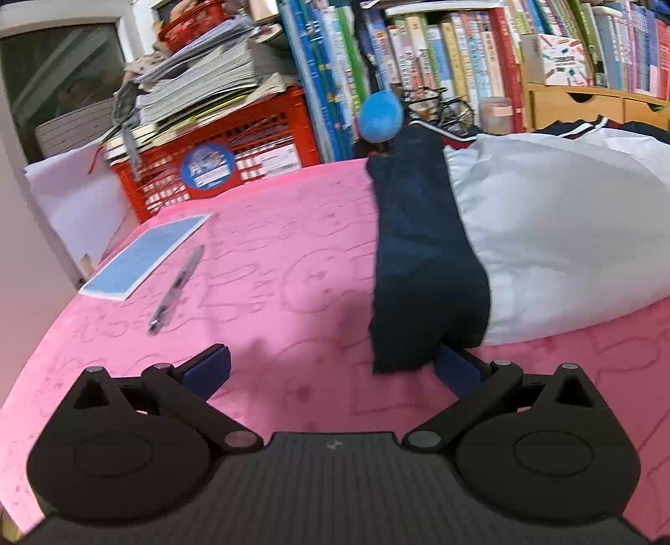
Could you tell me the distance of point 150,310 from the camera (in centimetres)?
25.6

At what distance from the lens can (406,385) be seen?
0.141 metres

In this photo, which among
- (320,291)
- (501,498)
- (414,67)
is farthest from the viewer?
(414,67)

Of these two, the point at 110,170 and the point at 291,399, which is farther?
the point at 110,170

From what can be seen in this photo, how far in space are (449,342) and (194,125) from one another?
395mm

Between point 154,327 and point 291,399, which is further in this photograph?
point 154,327

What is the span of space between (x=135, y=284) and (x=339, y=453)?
34.1cm

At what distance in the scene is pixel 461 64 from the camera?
401mm

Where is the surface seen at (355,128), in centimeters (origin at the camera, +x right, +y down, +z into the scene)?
(3.2, -21.7, 43.7)

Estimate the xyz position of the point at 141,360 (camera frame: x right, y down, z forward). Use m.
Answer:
(-0.146, 0.066, 0.200)

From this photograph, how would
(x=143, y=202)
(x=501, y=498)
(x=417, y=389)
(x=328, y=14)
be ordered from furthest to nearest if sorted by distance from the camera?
(x=143, y=202), (x=328, y=14), (x=417, y=389), (x=501, y=498)

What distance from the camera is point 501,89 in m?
0.403

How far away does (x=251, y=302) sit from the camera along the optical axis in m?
0.226

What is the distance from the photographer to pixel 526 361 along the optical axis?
0.423 feet

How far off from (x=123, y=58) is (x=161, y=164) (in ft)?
1.192

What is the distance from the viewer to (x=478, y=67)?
39.4cm

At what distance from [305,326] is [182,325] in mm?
106

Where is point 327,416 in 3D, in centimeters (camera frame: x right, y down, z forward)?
(-0.3, 6.8, 13.7)

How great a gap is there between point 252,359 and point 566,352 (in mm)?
176

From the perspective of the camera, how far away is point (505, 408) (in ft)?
0.244

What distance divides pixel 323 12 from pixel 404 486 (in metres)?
0.505

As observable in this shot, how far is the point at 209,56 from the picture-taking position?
331 millimetres
